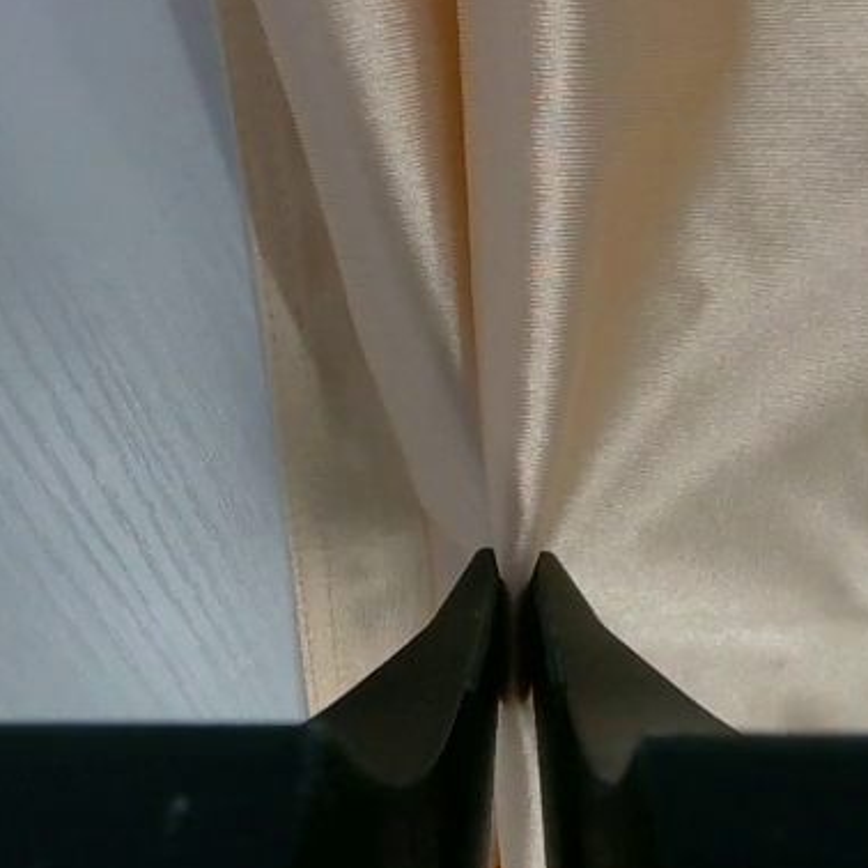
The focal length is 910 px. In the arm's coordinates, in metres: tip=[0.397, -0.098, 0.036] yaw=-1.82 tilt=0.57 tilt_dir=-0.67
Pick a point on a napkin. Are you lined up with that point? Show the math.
Napkin: at (830, 324)
Where the gripper would land: (481, 520)
Offset right in the picture ≈ 0.068 m
Offset up in the picture ≈ 0.035 m
Picture right, in the arm's axes = (cos(yaw), sin(yaw)) = (cos(-1.82), sin(-1.82)) = (-0.247, -0.969)
Picture up, in the arm's axes = (-sin(yaw), cos(yaw)) = (0.969, -0.247)
Move = offset right × picture right + offset up × picture up = 0.068 × (-0.247, -0.969) + 0.035 × (0.969, -0.247) = (0.017, -0.075) m
Target = tip + move = (0.397, -0.098) + (0.017, -0.075) = (0.414, -0.173) m
Length of the move = √(0.017² + (-0.075)²) = 0.077 m
Lined up (within 0.02 m)? 0.077 ≥ 0.02, so no
